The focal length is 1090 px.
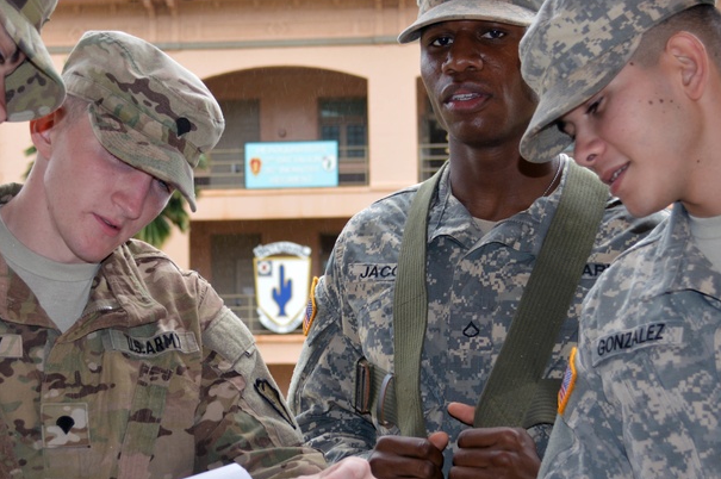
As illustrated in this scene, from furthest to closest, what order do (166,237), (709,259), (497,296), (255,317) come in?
1. (255,317)
2. (166,237)
3. (497,296)
4. (709,259)

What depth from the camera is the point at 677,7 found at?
7.12ft

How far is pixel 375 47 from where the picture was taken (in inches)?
708

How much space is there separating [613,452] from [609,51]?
0.78 metres

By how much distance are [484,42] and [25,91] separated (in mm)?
1531

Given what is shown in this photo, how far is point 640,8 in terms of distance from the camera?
84.9 inches

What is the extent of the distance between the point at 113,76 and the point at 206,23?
16239 millimetres

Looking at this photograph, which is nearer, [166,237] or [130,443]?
[130,443]

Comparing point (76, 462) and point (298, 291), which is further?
point (298, 291)

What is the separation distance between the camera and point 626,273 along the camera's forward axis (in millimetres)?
2329

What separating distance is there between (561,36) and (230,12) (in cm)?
1653

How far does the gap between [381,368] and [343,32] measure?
15481 millimetres

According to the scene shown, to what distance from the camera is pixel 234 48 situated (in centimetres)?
1807

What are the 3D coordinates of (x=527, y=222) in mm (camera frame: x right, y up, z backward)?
(442, 46, -2945)

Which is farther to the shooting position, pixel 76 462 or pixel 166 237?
pixel 166 237

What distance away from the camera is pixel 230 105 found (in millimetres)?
19760

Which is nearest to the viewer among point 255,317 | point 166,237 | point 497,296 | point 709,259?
point 709,259

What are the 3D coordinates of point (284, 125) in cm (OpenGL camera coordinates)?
(-138, 205, -1959)

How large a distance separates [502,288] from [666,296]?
78 cm

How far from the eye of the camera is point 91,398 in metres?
2.23

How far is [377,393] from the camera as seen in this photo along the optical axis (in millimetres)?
2969

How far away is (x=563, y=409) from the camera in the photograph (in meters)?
2.31

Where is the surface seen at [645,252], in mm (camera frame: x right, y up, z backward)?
(591, -26, -2325)
